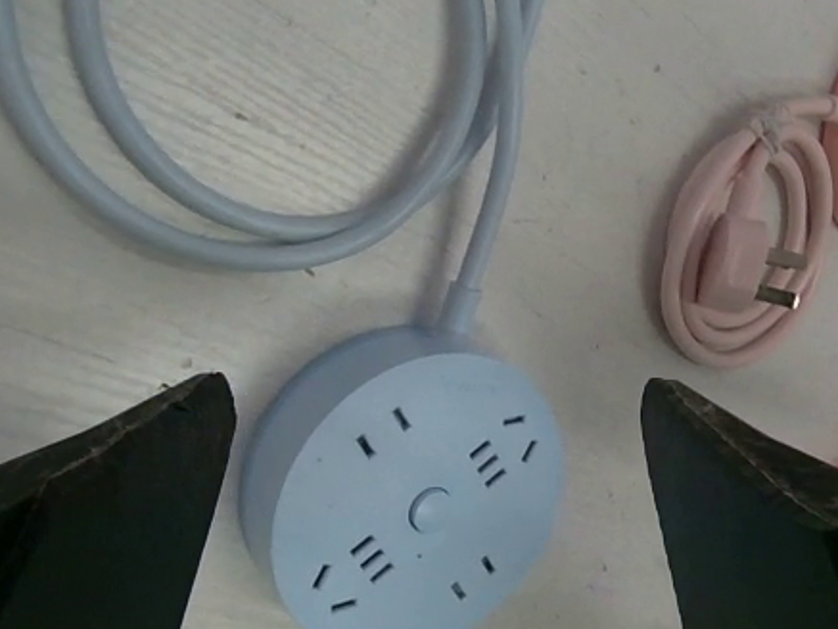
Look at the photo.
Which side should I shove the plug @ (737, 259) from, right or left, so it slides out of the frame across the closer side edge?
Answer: Left
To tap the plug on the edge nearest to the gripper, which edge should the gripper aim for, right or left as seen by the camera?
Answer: Left
